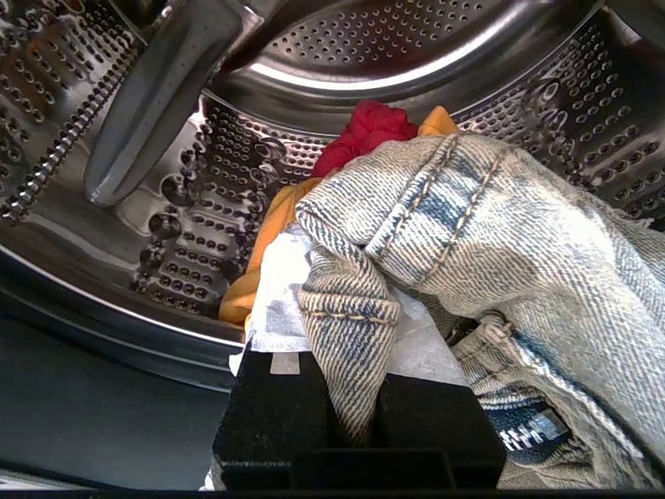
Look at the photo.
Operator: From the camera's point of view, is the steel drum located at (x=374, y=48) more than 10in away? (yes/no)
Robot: yes
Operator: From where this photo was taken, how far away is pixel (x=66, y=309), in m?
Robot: 0.238m
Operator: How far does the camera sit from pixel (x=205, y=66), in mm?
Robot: 553mm
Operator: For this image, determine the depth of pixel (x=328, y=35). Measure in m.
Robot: 0.595m
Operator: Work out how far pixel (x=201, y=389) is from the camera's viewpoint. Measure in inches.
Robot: 9.8in
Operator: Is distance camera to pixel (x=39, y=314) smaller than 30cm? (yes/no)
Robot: yes
